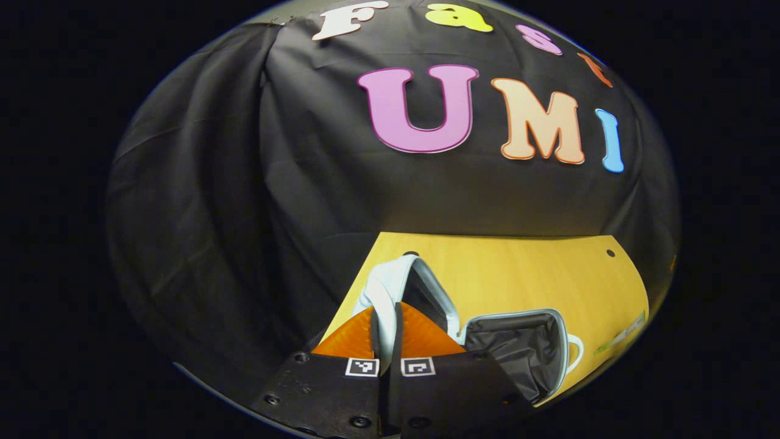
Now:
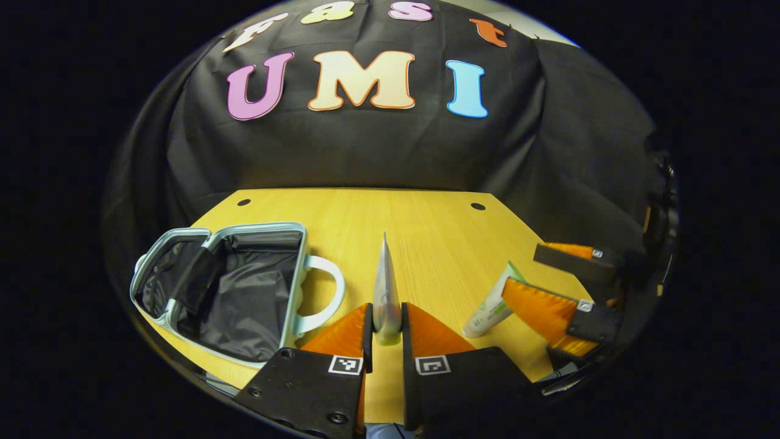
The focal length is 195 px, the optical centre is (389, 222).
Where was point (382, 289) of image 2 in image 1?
moved
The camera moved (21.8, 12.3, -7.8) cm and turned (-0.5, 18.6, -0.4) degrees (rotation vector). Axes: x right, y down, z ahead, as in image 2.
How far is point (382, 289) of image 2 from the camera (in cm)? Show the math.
Match in image 1: it moved, so can't triangulate
Depth by eye: about 11.6 cm
